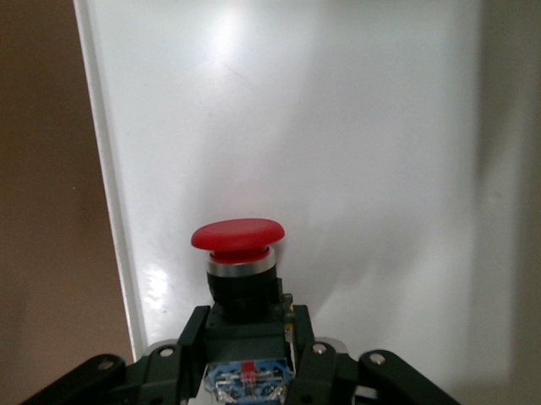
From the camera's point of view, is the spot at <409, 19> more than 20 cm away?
No.
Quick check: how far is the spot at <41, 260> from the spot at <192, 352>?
Straight line: 28.1 cm.
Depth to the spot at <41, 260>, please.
32.2 cm.
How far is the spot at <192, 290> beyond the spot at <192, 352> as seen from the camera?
Something like 4.7 cm.
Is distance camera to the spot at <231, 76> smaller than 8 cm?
No.
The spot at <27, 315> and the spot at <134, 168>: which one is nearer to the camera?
I'd say the spot at <134, 168>.
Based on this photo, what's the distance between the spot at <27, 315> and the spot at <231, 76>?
My estimate is 34.2 cm.
